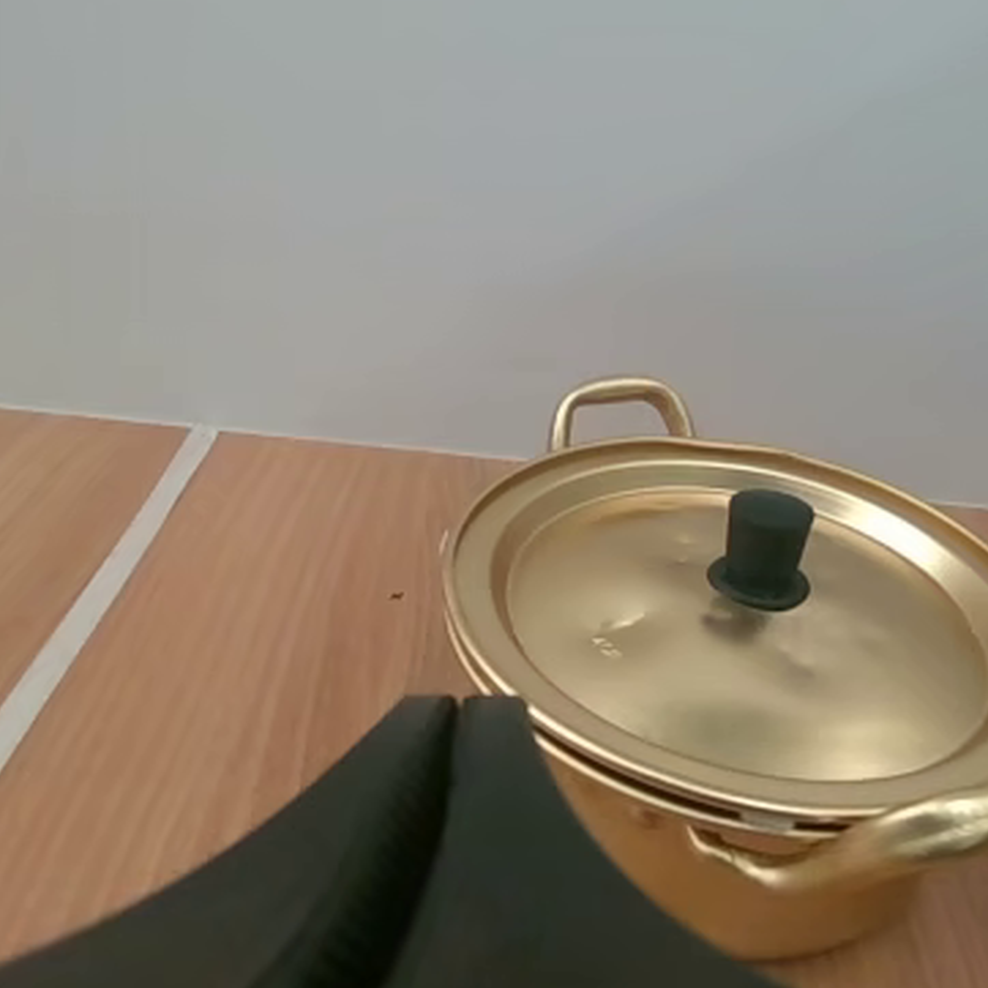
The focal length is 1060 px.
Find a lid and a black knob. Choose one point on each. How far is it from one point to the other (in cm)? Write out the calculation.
Lid: pixel (741, 629), depth ≈ 27.2 cm
Black knob: pixel (760, 574), depth ≈ 28.0 cm
Gap across the image ≈ 1.5 cm
Depth gap = 28.0 - 27.2 = 0.8 cm
Straight-line distance = √(gap across the image² + depth gap²) = √(1.5² + 0.8²) = 1.7 cm
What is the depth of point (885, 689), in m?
0.262
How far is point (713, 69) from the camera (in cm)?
41.3
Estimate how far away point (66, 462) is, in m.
0.454
